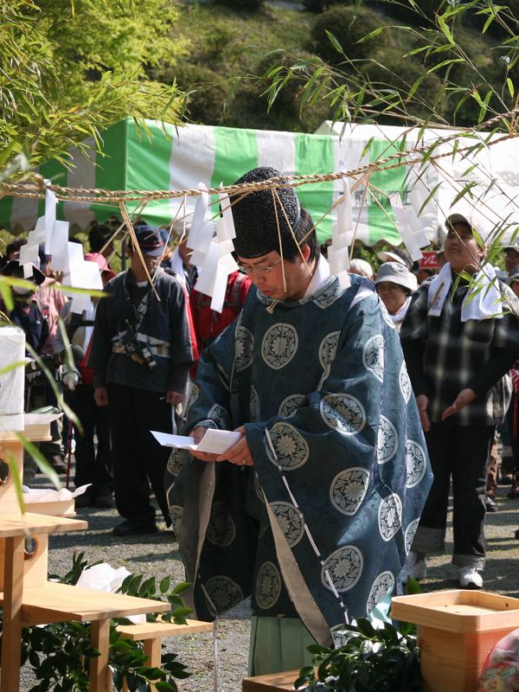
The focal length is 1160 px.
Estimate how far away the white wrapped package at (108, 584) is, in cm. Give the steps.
Opposite edges: (79, 575), (146, 620)
True size ≈ 26.6 cm
Apparent size = √((146 − 79)² + (620 − 575)²) = 81 px
Depth = focal length × true size ÷ apparent size = 1160 × 26.6 ÷ 81 = 380.9 cm
